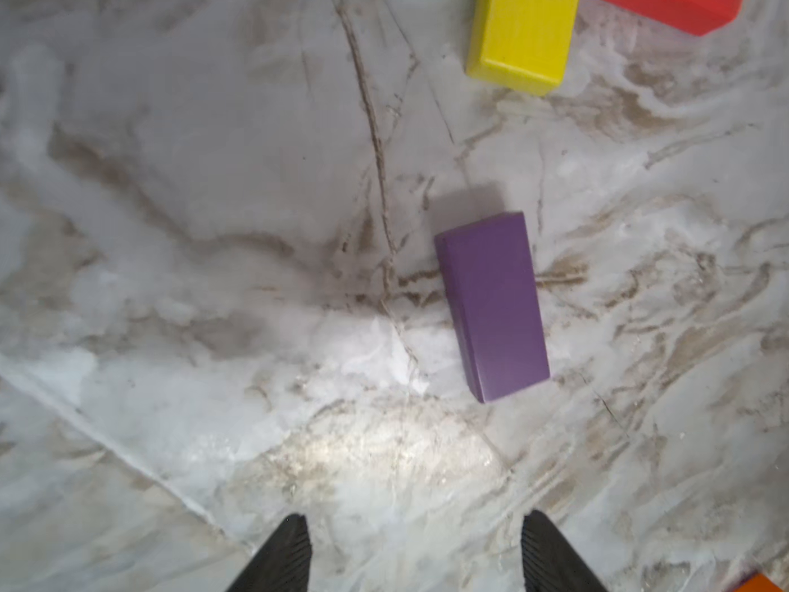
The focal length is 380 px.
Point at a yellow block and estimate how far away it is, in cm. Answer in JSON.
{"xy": [526, 0], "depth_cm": 11.3}
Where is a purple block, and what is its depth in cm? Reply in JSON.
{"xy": [485, 257], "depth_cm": 12.8}
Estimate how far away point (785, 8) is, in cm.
14.9
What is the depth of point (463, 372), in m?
0.153
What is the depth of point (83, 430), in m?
0.125
